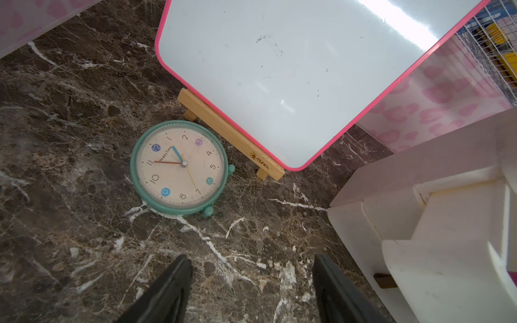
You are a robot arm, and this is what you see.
Before the grasp: does the teal clock at [179, 167] fit within a 20 centimetres grip aperture?
yes

From this vantage point, how far off is the teal clock at [179, 167] (centimetres)? Tell me briefly.
I'd say 24.4 centimetres.

